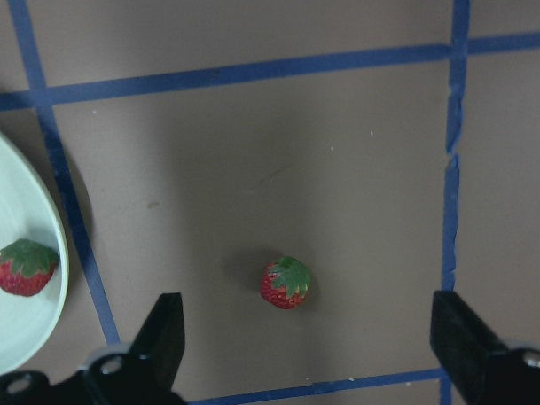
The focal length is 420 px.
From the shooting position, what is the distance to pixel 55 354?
300mm

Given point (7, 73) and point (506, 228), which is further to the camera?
point (506, 228)

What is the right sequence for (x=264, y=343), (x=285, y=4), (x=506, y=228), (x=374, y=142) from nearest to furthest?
(x=285, y=4) → (x=374, y=142) → (x=506, y=228) → (x=264, y=343)

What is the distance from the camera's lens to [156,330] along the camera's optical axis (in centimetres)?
11.8

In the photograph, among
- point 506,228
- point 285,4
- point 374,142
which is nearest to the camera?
point 285,4

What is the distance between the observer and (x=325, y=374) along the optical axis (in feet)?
1.03

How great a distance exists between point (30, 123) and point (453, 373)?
24.7cm

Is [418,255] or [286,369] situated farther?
[286,369]

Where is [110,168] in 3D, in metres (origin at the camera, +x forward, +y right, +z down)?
(0.253, -0.097, -0.020)

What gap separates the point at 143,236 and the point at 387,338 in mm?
188

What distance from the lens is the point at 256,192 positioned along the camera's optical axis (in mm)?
261

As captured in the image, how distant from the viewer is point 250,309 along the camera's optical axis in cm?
29.1

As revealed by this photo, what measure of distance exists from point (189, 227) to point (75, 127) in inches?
3.51

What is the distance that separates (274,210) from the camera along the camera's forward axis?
0.27m

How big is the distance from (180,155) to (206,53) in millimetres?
61

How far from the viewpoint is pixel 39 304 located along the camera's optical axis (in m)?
0.27

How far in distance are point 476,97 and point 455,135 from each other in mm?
24

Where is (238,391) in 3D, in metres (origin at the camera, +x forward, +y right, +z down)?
(0.317, -0.024, 0.144)

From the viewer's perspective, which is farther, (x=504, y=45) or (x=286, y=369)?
(x=286, y=369)

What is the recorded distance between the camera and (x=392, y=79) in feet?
0.78

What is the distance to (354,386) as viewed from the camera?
0.32 m

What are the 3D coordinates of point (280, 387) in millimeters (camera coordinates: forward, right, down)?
(317, 8, 142)
